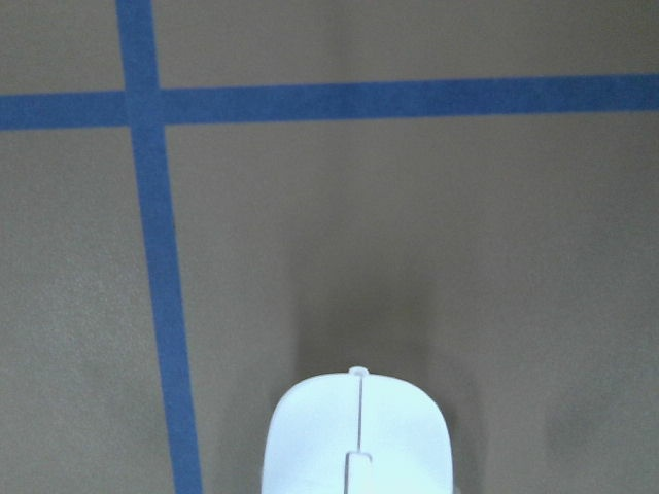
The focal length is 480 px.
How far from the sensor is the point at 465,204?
0.146 m

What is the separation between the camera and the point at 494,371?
15.9 cm

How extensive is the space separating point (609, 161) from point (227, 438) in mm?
153

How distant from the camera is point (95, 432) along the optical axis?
0.171 metres

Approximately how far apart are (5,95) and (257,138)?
0.077 m

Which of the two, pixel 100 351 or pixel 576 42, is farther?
pixel 100 351

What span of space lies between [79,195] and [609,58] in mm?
162

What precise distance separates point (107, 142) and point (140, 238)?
0.031 m

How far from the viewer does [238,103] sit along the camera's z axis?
0.463ft

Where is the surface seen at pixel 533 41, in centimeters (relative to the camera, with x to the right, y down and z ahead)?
(5.7, -5.8, 13.4)

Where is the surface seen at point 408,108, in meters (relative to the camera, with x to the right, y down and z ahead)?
(0.023, -0.041, 0.139)

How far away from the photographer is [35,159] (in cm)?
14.8

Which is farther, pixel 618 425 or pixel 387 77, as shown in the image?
pixel 618 425

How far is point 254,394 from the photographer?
6.46 inches

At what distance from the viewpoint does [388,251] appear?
0.493 ft

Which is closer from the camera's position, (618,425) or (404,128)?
(404,128)

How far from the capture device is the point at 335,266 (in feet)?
0.498

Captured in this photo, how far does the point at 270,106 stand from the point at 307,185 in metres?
0.026

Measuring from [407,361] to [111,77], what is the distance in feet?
0.418

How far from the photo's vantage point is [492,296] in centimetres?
15.2

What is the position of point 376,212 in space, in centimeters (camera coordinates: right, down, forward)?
(1.4, -1.1, 14.7)
